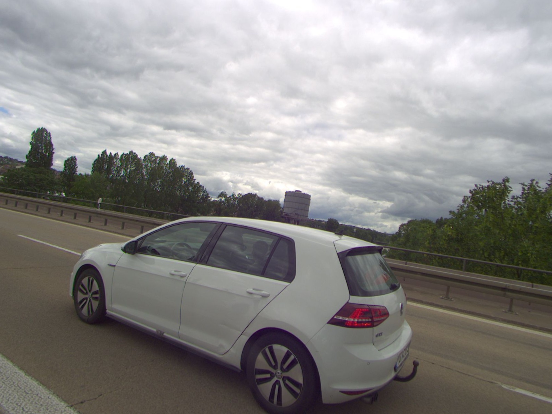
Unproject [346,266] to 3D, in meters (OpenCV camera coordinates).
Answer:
(0.56, 0.46, 2.67)

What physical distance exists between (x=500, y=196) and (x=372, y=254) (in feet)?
33.1

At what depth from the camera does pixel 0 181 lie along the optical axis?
73.8 meters

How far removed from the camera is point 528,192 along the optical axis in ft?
35.9

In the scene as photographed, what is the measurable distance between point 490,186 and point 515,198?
796mm

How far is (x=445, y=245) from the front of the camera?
10.7 m

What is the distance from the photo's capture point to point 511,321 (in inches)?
275

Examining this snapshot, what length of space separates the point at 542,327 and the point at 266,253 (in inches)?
272

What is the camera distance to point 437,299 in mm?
8175

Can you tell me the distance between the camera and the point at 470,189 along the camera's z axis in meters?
11.2

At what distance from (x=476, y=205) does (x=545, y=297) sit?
176 inches

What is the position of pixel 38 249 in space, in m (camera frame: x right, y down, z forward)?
(-5.73, 0.99, 8.29)

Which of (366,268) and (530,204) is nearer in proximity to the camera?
(366,268)

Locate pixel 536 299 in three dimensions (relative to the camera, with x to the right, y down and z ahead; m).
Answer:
(5.62, 1.93, 7.21)

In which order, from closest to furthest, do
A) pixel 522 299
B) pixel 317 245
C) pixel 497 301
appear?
pixel 317 245
pixel 522 299
pixel 497 301

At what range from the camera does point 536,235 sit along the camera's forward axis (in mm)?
9609

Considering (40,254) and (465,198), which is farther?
(465,198)

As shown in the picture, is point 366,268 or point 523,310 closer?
point 366,268

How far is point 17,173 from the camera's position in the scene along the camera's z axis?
7343 centimetres

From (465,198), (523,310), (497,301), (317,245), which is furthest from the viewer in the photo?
(465,198)

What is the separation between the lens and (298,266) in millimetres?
3790

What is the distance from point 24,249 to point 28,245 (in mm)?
736

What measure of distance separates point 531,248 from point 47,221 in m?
18.4
